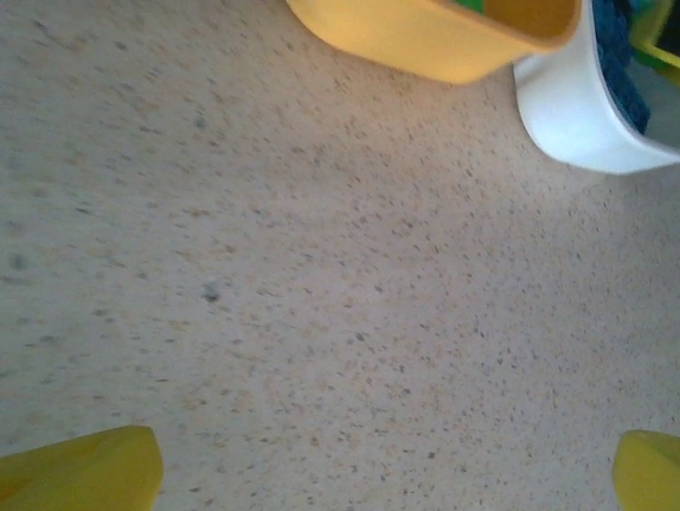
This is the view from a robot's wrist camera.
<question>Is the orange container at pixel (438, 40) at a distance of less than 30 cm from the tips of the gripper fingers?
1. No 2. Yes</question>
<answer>2</answer>
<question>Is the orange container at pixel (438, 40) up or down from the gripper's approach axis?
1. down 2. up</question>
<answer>2</answer>
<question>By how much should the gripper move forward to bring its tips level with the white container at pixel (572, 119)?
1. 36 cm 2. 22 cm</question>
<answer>2</answer>
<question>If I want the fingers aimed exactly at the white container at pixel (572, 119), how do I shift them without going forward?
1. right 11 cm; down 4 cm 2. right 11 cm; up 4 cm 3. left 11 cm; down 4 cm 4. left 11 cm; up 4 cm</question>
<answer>2</answer>
